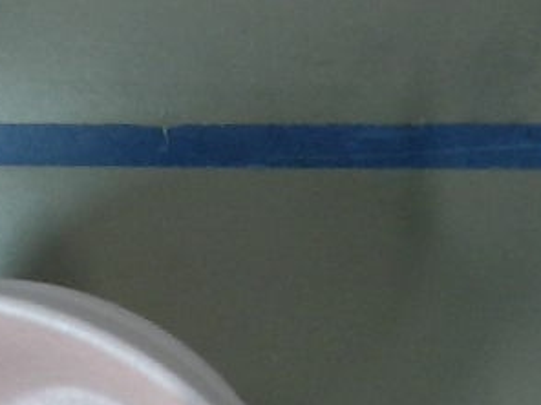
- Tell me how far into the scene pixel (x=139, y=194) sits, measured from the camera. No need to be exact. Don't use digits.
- twenty centimetres
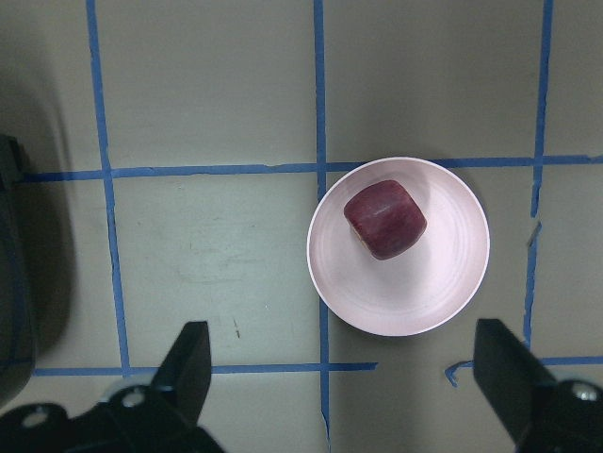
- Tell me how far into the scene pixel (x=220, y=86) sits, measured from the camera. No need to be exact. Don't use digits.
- forty-seven centimetres
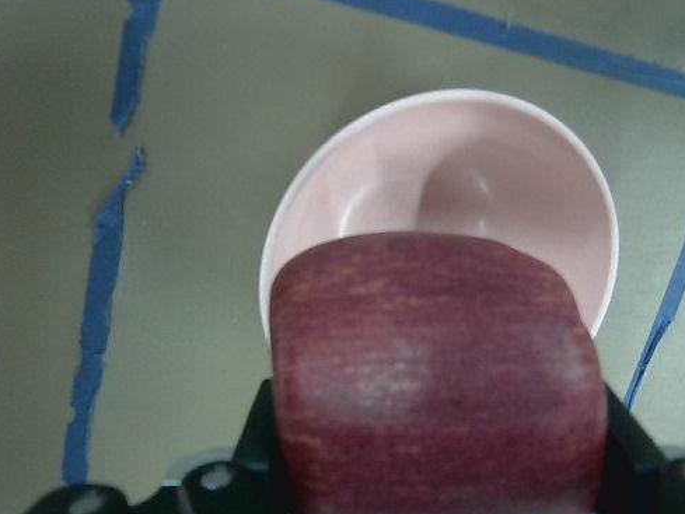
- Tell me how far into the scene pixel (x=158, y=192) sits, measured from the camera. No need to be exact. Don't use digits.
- twenty-four centimetres
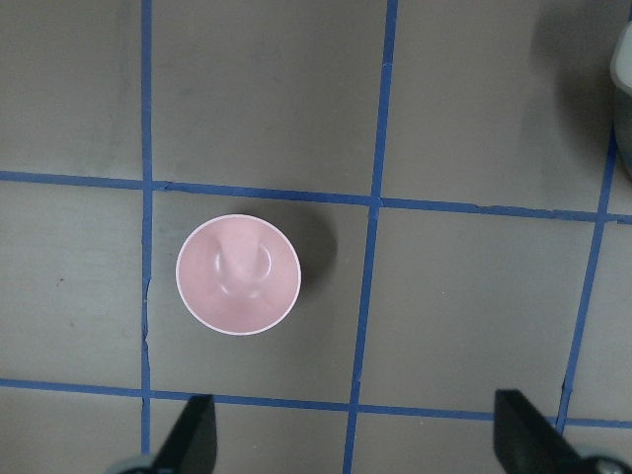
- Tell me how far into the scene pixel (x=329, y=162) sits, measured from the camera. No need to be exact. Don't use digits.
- forty-seven centimetres
